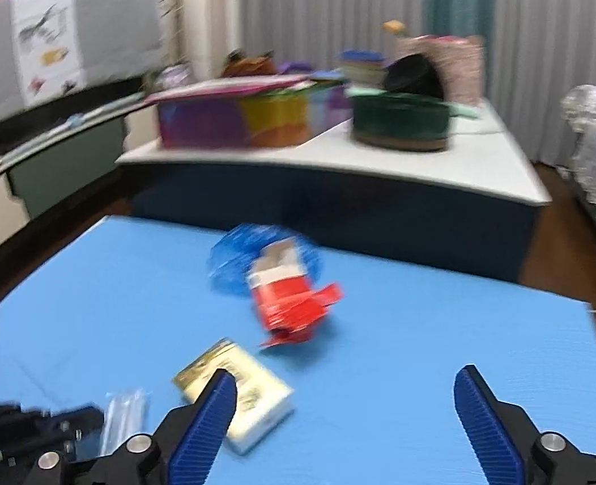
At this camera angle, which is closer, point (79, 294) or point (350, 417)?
point (350, 417)

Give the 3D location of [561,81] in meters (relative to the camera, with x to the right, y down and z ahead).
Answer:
(1.473, -1.017, 1.448)

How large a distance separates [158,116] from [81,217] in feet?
4.00

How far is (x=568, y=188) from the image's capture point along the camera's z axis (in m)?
1.42

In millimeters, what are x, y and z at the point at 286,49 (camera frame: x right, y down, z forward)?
(-115, -1296, 2086)

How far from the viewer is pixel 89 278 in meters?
0.39

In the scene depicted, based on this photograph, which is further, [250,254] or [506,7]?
[506,7]

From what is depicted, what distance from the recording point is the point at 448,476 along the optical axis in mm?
169

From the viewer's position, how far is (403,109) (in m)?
0.39

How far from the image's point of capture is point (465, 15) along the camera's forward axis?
1497mm

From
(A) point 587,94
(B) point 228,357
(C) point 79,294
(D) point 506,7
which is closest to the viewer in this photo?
(B) point 228,357

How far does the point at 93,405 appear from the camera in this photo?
0.21m

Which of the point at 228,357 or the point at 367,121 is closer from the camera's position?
the point at 228,357

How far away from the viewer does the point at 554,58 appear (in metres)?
1.40

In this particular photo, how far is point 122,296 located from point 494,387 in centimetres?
38.2

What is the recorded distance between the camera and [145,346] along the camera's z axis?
11.48 inches

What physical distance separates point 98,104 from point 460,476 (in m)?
1.77

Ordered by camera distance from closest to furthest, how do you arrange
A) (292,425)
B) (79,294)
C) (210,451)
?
(210,451) → (292,425) → (79,294)

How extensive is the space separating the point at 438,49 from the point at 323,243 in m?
0.64

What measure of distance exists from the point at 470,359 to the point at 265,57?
1.735ft

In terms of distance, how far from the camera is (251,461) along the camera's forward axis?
0.20 m

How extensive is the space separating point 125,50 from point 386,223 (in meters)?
1.66

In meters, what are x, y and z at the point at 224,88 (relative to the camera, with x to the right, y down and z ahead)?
(-0.100, -0.201, 0.416)
